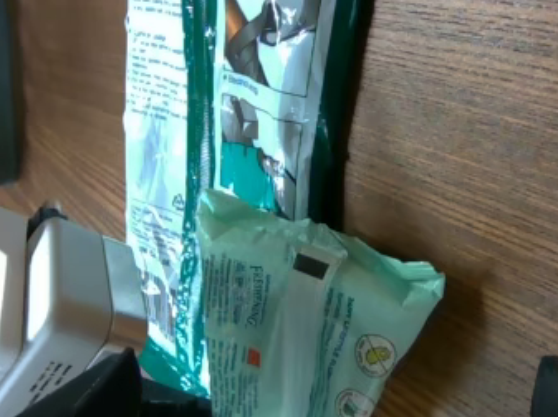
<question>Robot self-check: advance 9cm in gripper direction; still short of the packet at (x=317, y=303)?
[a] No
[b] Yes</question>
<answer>a</answer>
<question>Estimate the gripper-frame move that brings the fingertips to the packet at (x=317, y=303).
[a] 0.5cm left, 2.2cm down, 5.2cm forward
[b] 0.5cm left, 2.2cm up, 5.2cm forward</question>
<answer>a</answer>
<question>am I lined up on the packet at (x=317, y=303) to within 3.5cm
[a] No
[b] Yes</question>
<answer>b</answer>
